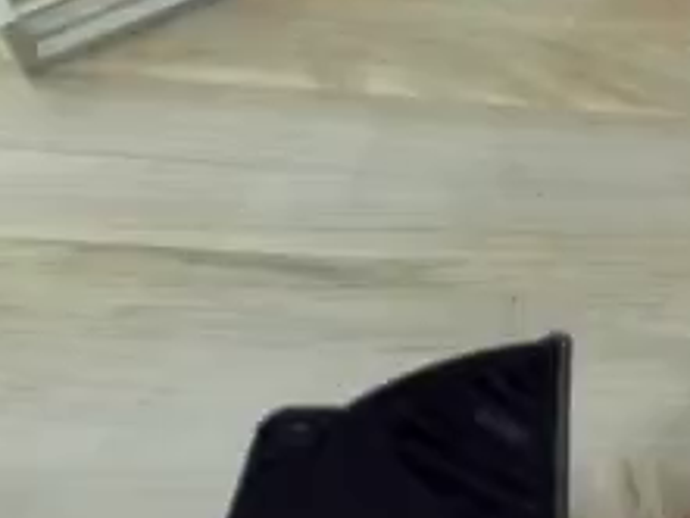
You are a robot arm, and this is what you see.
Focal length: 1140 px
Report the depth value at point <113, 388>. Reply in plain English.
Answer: Depth: 21.4 inches.
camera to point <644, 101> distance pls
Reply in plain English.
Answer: Around 23.5 inches.
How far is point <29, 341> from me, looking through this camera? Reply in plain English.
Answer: Roughly 21.9 inches from the viewpoint.
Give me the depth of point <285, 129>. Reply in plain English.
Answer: 23.6 inches, roughly.
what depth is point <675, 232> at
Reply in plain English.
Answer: It's 22.1 inches away.
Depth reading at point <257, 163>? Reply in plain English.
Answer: It's about 23.3 inches away.
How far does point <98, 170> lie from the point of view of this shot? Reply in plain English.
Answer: The camera is 23.4 inches from point <98, 170>.
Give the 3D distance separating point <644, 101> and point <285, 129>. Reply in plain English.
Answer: I'd say 7.5 inches.
